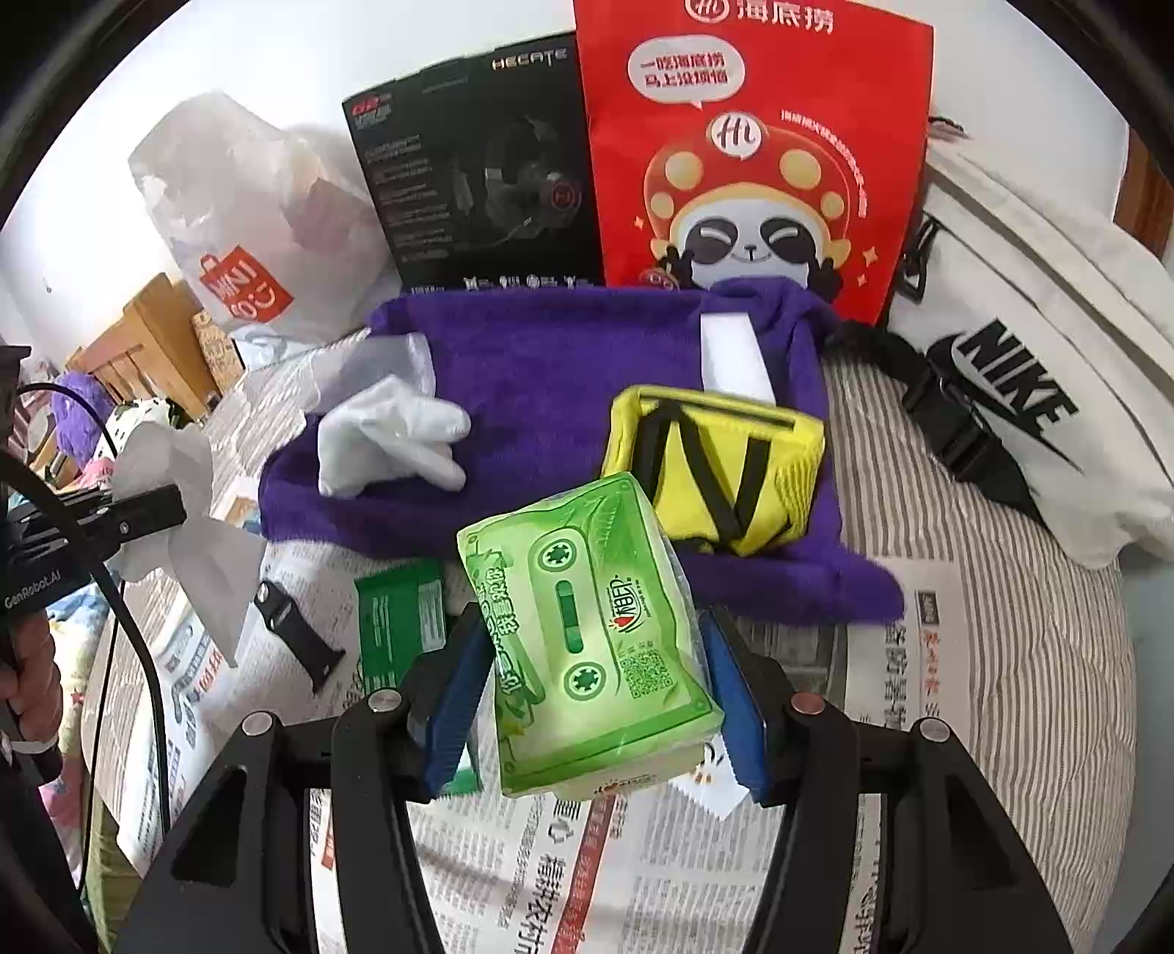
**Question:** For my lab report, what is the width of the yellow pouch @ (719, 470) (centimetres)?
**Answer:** 10.0

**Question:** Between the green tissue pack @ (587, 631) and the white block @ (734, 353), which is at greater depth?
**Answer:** white block

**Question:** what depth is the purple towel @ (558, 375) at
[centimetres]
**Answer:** 31.0

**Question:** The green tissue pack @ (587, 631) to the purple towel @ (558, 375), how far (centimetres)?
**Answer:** 24.2

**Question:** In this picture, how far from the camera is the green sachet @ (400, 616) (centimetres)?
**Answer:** 21.8

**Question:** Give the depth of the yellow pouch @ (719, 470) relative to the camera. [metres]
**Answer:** 0.206

